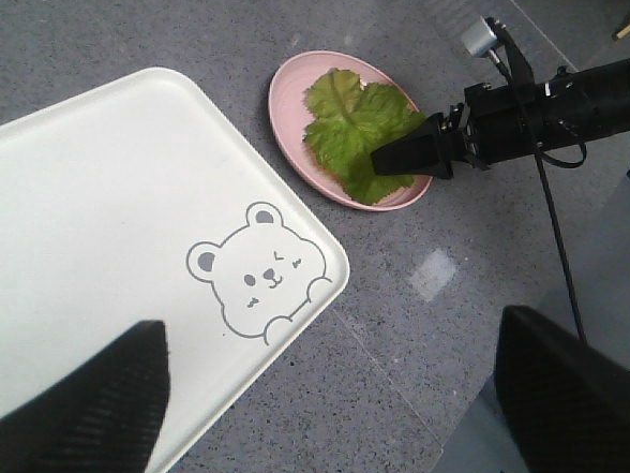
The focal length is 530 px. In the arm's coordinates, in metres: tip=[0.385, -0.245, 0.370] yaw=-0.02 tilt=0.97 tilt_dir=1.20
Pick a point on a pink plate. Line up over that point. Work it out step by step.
Pink plate: pixel (289, 114)
Going straight down, the gripper lands at: (115, 457)
Gap right in the image: about 0.107 m
Gap up in the image: about 0.321 m
Image right, in the arm's axes = (cos(yaw), sin(yaw)) = (cos(-0.02), sin(-0.02)) = (1.000, -0.020)
Image up, in the arm's axes = (-sin(yaw), cos(yaw)) = (0.020, 1.000)
Move = gap right * image right + gap up * image up = 0.107 * (1.000, -0.020) + 0.321 * (0.020, 1.000) = (0.113, 0.319) m
Goal = tip + move = (0.385, -0.245) + (0.113, 0.319) = (0.498, 0.074) m
Distance to move = sqrt(0.113^2 + 0.319^2) = 0.338 m
Already lined up (within 0.02 m)? 0.338 >= 0.02, so no
